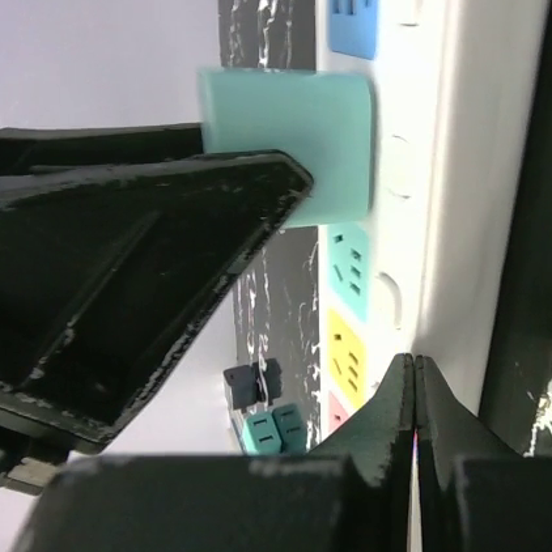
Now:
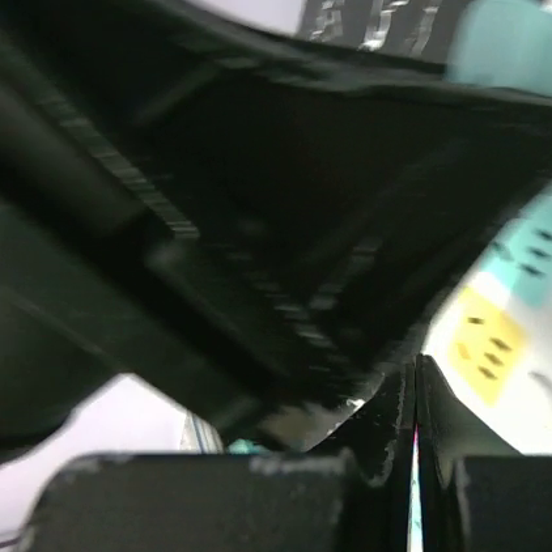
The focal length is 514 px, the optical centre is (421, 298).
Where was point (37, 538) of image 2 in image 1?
on the gripper
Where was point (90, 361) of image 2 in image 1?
moved
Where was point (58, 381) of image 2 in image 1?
moved
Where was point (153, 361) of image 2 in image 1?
moved
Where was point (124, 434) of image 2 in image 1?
[179, 442]
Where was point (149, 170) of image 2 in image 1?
out of view
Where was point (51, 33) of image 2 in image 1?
out of view
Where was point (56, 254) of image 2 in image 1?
out of view
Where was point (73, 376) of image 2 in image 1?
moved
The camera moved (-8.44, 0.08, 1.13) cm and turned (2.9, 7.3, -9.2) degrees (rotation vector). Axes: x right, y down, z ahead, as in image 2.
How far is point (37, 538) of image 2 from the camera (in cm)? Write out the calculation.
Same point in image 1: it moves with the camera, so can't triangulate
Estimated depth: about 3.1 cm
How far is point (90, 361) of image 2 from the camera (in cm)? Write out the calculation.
Same point in image 1: it moved, so can't triangulate
Estimated depth: about 9.1 cm
